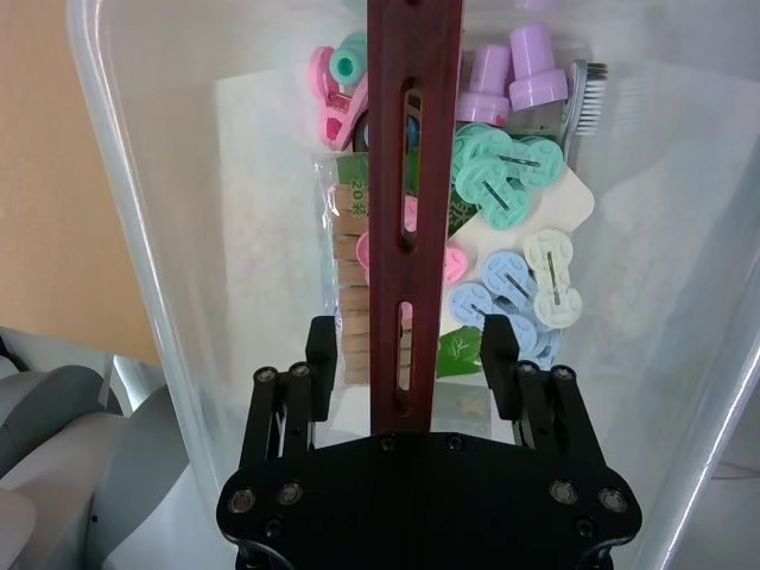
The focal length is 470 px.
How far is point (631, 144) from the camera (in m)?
0.244
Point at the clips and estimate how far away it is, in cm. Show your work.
Location: (505, 177)
Endpoints: (493, 227), (513, 137)
Size in the image = sqrt((513 - 493)**2 + (227 - 137)**2) = 92 px
Actual size ~ 4.5 cm
Depth = focal length * actual size / size in the image = 470 * 4.5 / 92 = 23.0 cm
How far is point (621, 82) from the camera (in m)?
0.233
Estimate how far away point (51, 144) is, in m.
0.370
